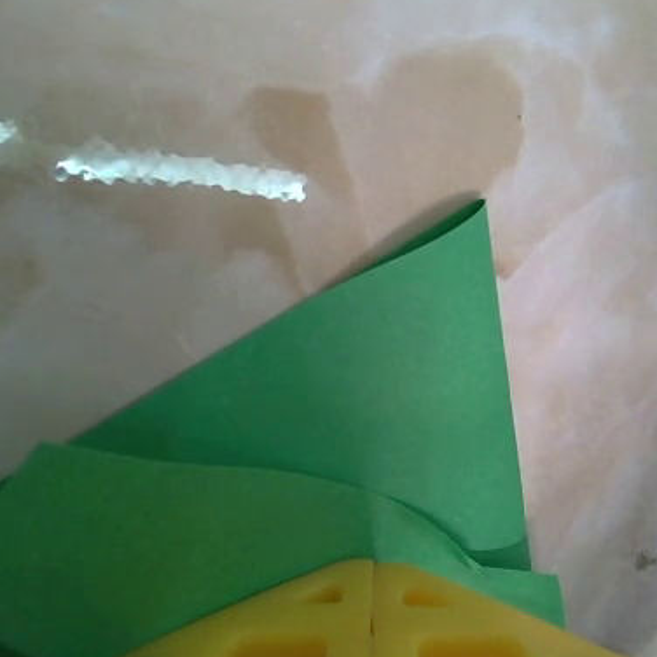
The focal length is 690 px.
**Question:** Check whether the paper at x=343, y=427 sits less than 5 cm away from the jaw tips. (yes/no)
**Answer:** yes

